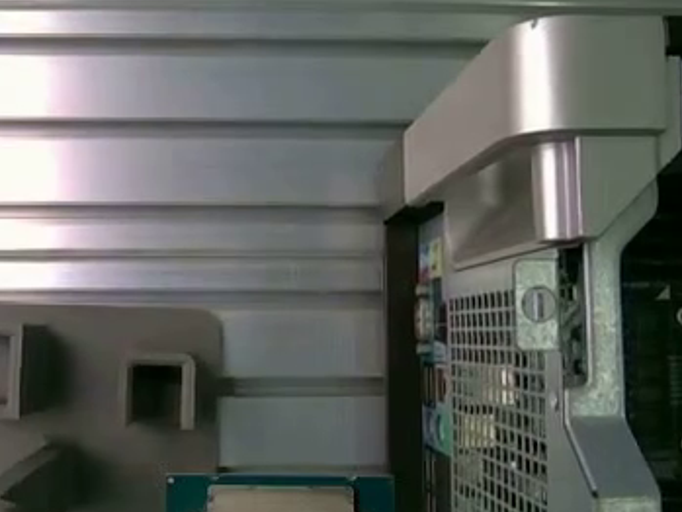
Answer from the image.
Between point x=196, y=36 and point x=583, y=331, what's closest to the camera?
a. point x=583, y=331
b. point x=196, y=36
a
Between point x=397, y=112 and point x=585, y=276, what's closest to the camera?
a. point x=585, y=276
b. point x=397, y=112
a
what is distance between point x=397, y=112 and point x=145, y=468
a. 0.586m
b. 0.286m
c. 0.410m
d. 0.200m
d
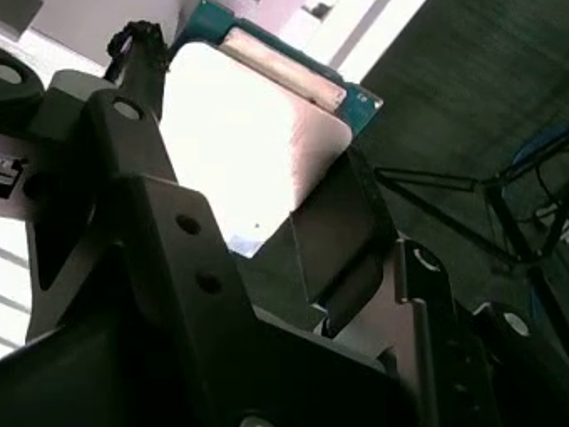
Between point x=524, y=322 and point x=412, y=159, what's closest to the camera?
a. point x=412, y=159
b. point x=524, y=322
b
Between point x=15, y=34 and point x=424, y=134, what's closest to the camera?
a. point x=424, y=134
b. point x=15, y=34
b
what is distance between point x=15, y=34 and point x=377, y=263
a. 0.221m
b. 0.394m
a
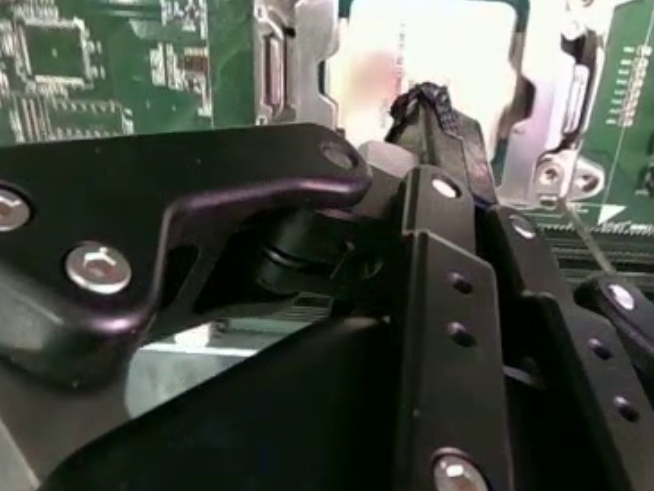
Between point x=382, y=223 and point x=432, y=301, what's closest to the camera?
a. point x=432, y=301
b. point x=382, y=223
a
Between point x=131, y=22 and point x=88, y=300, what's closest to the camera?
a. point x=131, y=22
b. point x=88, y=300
b
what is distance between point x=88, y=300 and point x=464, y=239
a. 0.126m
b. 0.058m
b
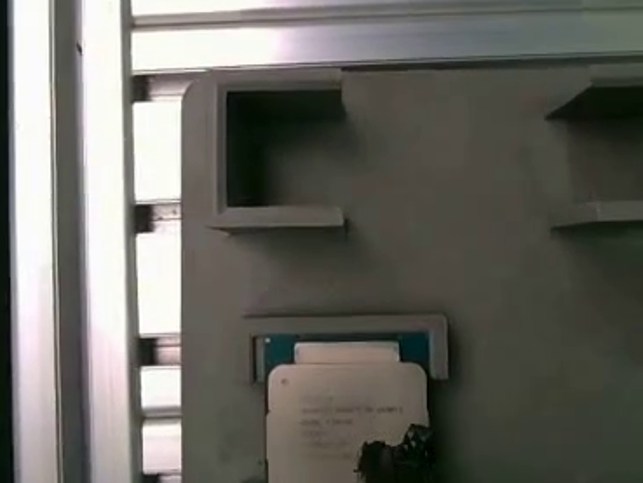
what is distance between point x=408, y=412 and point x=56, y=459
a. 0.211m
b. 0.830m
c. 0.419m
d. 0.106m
d
